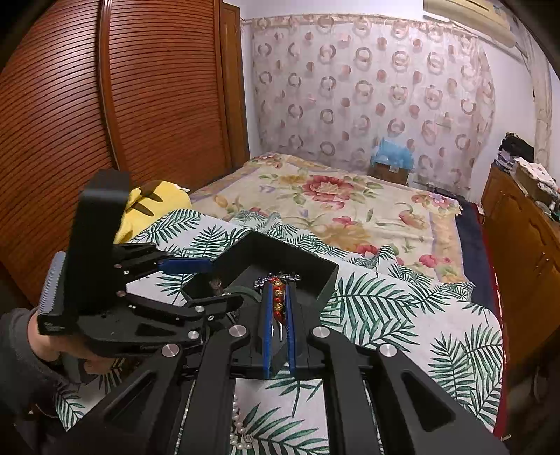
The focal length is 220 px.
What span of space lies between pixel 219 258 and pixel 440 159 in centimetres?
200.0

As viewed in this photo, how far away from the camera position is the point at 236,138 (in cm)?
144.3

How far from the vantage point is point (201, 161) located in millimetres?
1119

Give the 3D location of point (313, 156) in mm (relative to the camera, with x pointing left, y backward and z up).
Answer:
(-339, -2028, 796)

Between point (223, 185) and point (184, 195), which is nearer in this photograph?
point (184, 195)

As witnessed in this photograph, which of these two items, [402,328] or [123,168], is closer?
[402,328]

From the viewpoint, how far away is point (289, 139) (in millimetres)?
2043

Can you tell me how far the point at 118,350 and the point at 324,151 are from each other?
2125 millimetres

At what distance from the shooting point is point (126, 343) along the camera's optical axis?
0.302ft

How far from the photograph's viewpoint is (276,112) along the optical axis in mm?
1918

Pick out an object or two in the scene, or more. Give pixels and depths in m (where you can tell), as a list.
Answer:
- floral bed (333, 196): 1.041 m
- red bead bracelet (278, 298)

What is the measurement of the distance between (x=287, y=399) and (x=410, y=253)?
0.713m

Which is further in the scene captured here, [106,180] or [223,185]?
[223,185]

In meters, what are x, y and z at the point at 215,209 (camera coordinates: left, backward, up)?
(0.271, -0.889, 0.113)

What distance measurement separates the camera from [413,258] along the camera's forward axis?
0.674m

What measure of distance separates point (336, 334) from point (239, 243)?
0.709 feet

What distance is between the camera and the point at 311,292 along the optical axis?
0.265 meters

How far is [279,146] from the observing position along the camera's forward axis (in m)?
2.143
